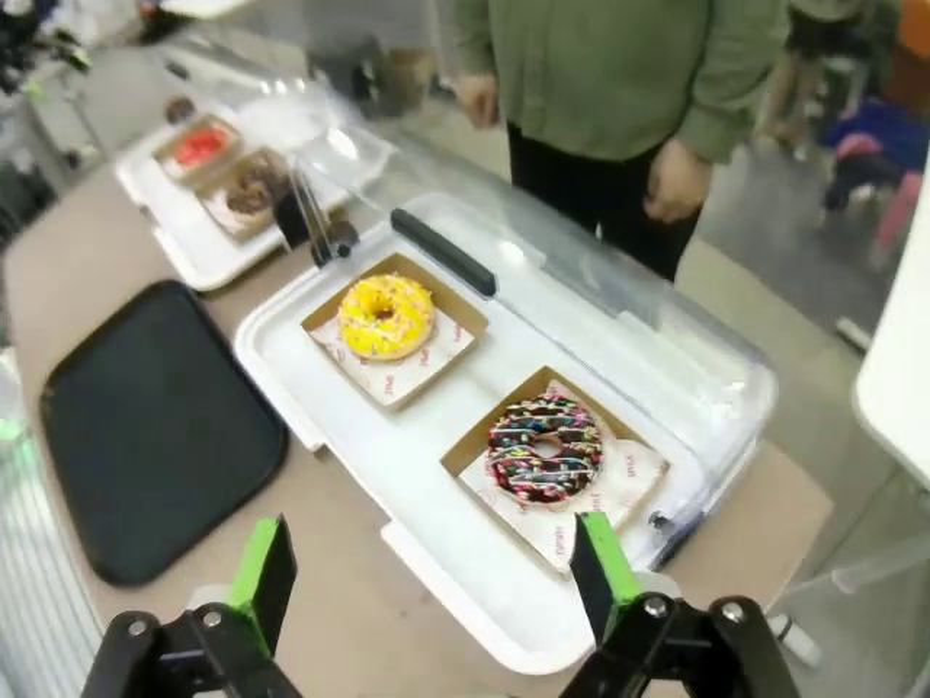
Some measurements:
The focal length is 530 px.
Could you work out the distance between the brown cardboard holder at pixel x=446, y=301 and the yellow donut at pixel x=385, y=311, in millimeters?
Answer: 62
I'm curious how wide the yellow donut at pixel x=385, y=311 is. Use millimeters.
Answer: 93
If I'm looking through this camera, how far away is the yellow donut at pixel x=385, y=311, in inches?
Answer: 20.4
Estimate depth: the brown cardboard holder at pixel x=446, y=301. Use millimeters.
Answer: 518
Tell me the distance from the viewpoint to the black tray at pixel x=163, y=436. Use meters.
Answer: 0.488
